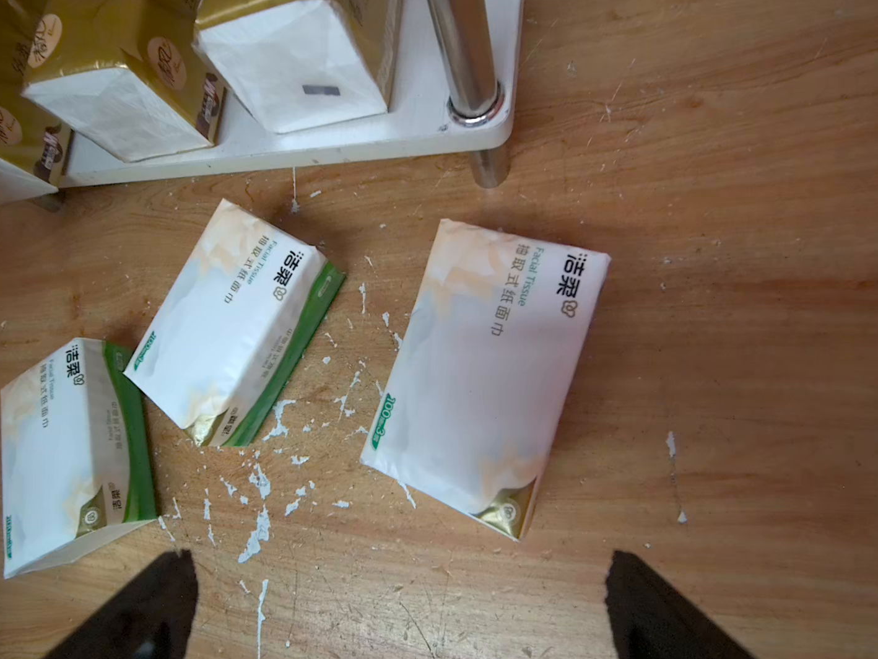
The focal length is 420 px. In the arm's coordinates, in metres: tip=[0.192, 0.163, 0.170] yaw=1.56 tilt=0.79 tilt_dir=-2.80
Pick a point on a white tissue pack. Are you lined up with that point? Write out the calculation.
White tissue pack: at (470, 408)
Where the gripper would land if it went straight down: (484, 522)
Gap right in the picture ≈ -0.005 m
Gap up in the picture ≈ 0.049 m
Picture right, in the arm's axes = (cos(yaw), sin(yaw)) = (cos(1.56), sin(1.56)) = (0.011, 1.000)
Picture up, in the arm's axes = (-sin(yaw), cos(yaw)) = (-1.000, 0.011)
Move = gap right × picture right + gap up × picture up = -0.005 × (0.011, 1.000) + 0.049 × (-1.000, 0.011) = (-0.049, -0.004) m
Goal = tip + move = (0.192, 0.163) + (-0.049, -0.004) = (0.143, 0.159) m
Length of the move = √((-0.049)² + (-0.004)²) = 0.049 m
Lined up (within 0.02 m)? 0.049 ≥ 0.02, so no
